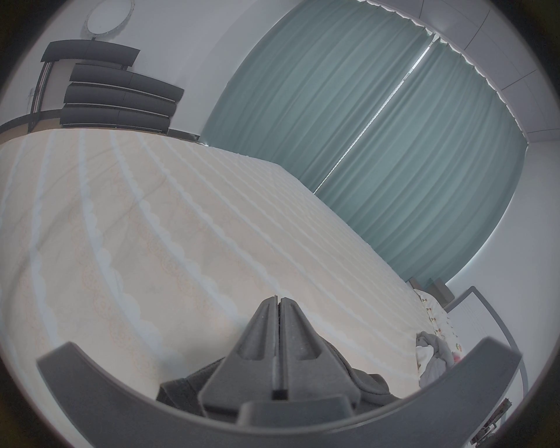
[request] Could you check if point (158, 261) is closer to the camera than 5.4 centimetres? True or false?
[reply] false
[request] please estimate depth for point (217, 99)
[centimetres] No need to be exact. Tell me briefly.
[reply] Point (217, 99) sits about 147 centimetres away.
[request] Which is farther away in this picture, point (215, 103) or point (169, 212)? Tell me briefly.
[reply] That's point (215, 103).
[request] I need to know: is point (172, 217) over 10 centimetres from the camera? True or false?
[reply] true
